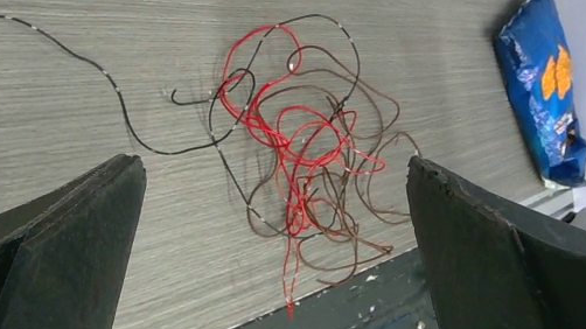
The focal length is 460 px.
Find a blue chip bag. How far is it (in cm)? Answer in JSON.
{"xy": [531, 46], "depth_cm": 59.2}
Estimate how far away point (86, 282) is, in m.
0.106
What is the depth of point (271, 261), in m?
0.355
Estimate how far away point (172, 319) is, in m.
0.301
